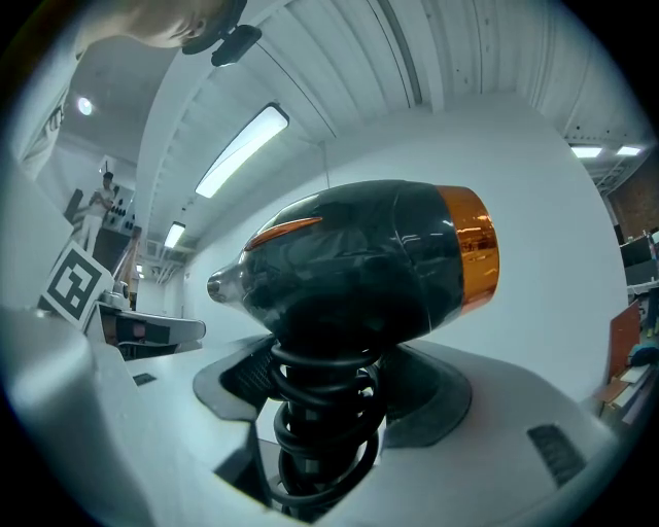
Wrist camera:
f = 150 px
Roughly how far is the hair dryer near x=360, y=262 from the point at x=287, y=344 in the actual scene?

2.8 inches

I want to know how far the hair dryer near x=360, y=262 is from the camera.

2.6 inches

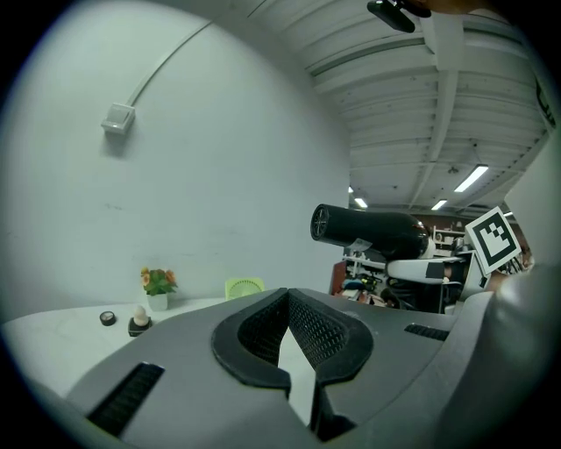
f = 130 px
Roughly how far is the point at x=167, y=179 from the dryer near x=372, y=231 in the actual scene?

21.8 inches

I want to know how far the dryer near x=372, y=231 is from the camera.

5.7 inches

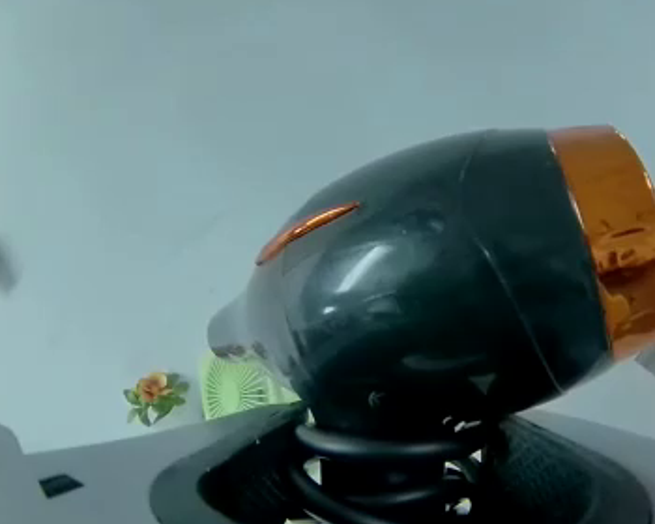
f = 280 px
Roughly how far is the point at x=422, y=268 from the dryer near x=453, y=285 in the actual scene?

0.4 inches

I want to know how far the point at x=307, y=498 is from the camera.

3.4 inches

